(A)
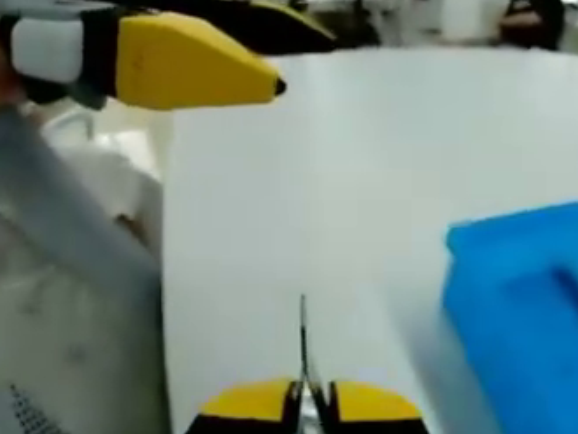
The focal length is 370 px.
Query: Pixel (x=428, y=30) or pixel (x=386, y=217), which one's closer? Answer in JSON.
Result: {"value": "pixel (x=386, y=217)"}
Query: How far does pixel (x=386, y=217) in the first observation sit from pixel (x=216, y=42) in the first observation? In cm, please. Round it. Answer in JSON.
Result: {"value_cm": 21}
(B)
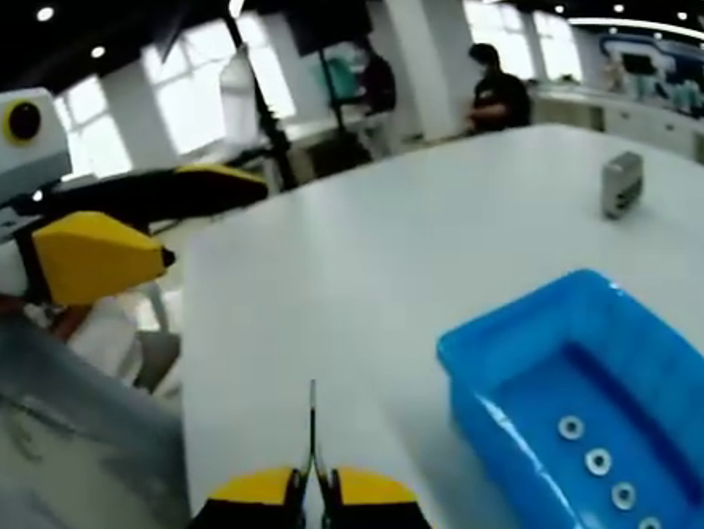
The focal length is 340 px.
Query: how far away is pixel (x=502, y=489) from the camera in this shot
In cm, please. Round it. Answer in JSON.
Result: {"value_cm": 12}
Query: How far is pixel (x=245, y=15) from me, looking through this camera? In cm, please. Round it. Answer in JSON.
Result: {"value_cm": 308}
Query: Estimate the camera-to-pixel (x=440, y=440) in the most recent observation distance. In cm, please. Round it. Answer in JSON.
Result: {"value_cm": 16}
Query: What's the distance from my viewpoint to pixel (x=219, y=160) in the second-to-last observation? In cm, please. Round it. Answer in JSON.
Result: {"value_cm": 37}
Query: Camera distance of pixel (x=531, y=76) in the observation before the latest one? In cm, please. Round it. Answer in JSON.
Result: {"value_cm": 58}
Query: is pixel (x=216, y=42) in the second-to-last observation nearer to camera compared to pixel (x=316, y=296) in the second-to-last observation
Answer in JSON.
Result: {"value": true}
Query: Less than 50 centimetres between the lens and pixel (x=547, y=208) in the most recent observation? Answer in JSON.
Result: {"value": true}
